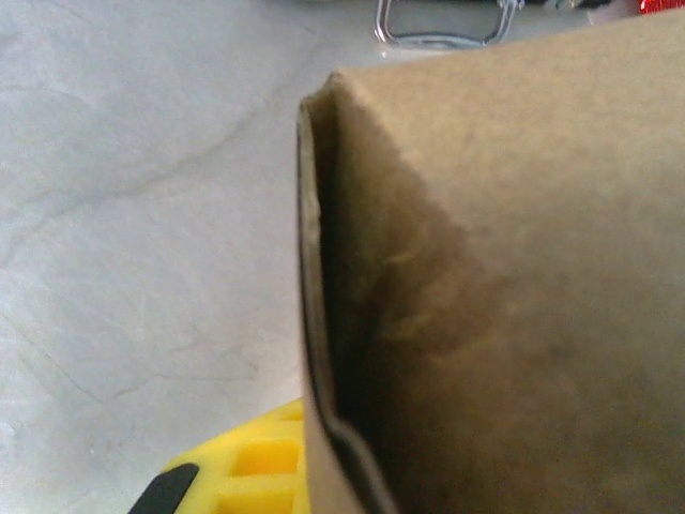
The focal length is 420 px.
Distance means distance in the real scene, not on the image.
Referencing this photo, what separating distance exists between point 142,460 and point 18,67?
0.258 m

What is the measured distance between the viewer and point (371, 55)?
1.010 feet

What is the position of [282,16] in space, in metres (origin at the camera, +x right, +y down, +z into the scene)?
(-0.039, -0.173, 0.298)

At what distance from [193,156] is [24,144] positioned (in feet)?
0.334

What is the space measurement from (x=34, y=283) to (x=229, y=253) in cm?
11.7

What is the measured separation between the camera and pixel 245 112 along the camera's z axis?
0.942ft

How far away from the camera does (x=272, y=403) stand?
273 millimetres

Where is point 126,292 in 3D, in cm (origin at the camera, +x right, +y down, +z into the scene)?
(-13.2, 2.2, 26.3)

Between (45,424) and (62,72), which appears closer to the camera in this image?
(45,424)

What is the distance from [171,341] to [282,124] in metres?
0.162

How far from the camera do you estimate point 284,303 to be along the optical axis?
0.919ft

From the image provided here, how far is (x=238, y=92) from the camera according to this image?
288 millimetres

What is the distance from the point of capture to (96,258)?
0.857ft

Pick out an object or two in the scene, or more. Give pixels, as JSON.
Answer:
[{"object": "standing cardboard wall", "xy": [482, 278]}]

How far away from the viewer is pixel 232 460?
0.213ft

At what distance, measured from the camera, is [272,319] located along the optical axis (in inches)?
10.94

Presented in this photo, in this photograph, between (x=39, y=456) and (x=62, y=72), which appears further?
(x=62, y=72)
